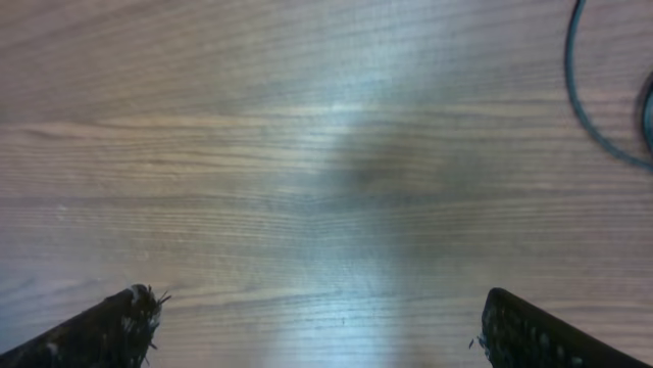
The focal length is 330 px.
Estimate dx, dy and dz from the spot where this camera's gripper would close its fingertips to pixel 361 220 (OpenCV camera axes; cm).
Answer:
(3.2, -0.3, 18.6)

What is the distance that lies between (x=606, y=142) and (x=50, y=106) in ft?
1.527

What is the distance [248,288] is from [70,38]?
27.3 cm

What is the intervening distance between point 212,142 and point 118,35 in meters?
0.120

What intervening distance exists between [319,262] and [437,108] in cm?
16.2

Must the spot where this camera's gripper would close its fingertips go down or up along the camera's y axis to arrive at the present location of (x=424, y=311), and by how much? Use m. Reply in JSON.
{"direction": "down", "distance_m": 0.078}

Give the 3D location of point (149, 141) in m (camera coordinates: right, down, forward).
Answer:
(-0.157, -0.037, 0.297)

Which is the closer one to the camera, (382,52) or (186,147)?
(382,52)

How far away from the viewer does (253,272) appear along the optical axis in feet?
1.017

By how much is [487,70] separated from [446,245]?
139 mm

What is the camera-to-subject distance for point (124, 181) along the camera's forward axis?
1.020ft

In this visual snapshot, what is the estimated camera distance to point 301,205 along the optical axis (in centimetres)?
28.7

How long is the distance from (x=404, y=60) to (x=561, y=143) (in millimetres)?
131

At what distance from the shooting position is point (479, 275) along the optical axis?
0.902ft

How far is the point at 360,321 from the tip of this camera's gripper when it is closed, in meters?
0.231

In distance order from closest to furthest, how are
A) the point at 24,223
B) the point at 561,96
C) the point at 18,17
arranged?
the point at 561,96 → the point at 18,17 → the point at 24,223

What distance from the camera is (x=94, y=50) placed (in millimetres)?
286

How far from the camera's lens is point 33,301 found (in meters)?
0.365

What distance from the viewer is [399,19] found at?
0.791 ft

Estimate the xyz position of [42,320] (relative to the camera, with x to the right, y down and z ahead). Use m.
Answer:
(-0.317, 0.155, 0.370)

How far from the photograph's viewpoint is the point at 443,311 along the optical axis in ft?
0.943

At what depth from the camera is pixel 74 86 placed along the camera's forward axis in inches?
11.68

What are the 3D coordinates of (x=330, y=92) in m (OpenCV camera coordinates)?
(0.005, -0.071, 0.261)

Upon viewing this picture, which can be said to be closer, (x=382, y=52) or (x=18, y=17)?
(x=382, y=52)

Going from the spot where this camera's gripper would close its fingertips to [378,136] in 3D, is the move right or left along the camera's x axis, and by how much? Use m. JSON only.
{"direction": "right", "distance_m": 0.043}

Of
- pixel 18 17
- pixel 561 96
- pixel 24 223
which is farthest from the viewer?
pixel 24 223

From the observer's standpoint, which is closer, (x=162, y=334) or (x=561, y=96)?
(x=561, y=96)
